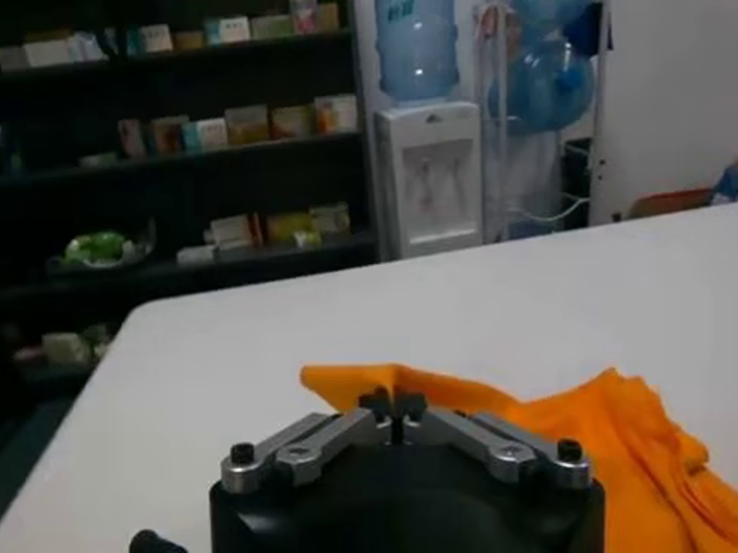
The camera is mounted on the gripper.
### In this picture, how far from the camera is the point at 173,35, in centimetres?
160.9 cm

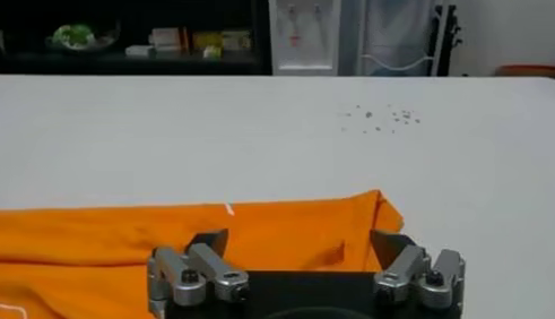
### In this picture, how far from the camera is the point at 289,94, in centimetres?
62.6 cm

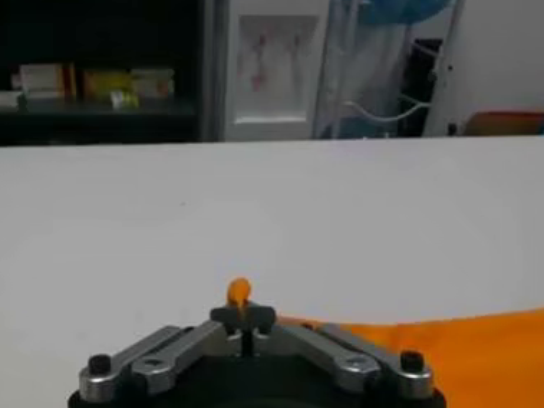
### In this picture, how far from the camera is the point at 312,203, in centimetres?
39.3 cm

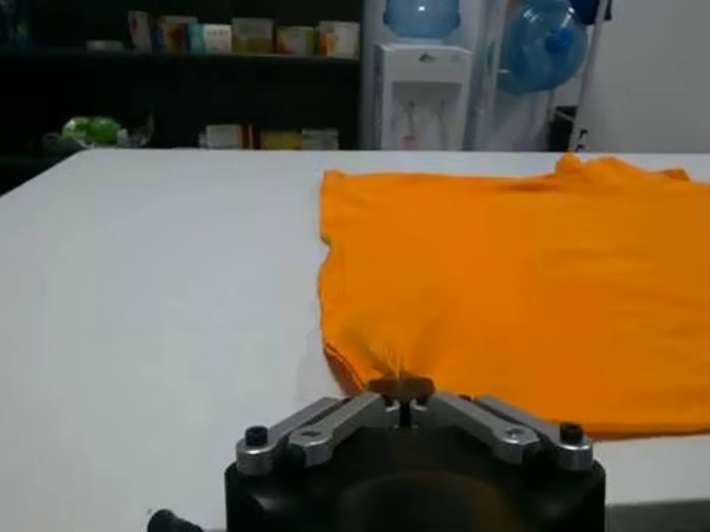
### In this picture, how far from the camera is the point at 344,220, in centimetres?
47.8 cm

